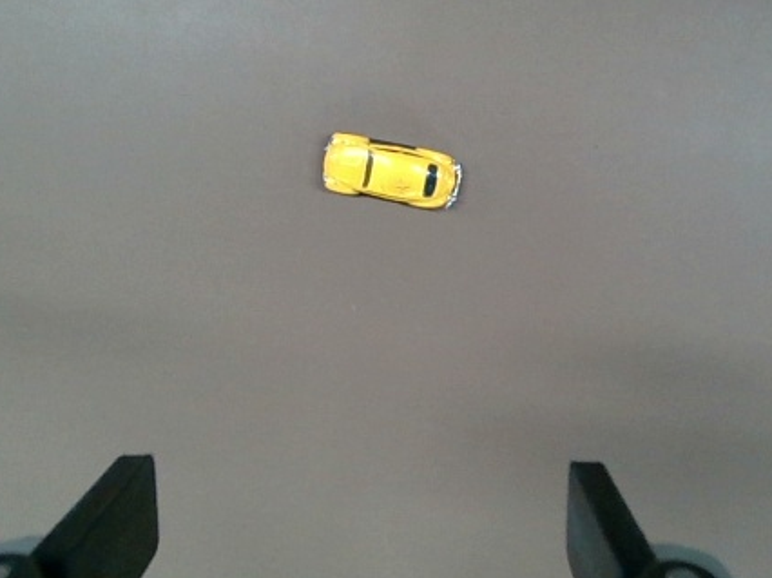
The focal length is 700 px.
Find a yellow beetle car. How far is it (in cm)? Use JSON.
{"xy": [363, 167], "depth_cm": 54.3}
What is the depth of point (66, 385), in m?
0.609
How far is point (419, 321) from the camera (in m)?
0.593
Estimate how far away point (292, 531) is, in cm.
62.0
